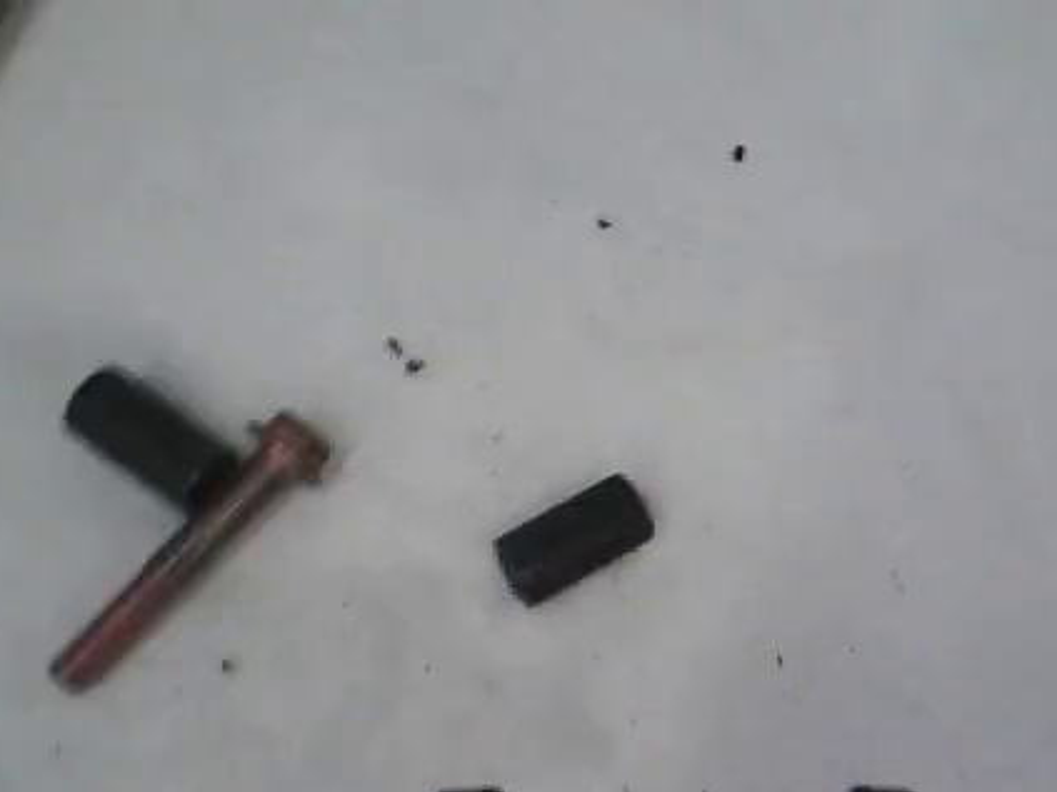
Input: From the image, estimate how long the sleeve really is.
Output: 3.6 centimetres.
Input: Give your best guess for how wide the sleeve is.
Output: 1.9 centimetres.
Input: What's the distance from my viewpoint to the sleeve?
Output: 26.6 centimetres.
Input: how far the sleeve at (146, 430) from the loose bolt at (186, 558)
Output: 2.9 centimetres.
